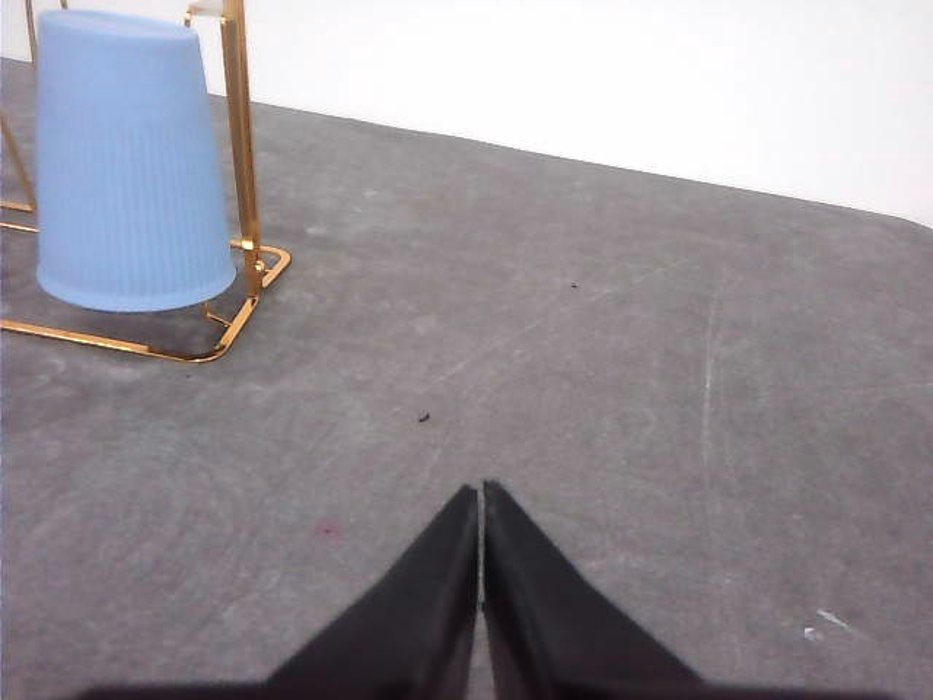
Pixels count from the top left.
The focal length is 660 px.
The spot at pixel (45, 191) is 3.4 inches above the table.
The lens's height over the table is 8.1 inches.
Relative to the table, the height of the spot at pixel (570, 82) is 2.9 inches.
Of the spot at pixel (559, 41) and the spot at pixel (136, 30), the spot at pixel (559, 41) is lower.
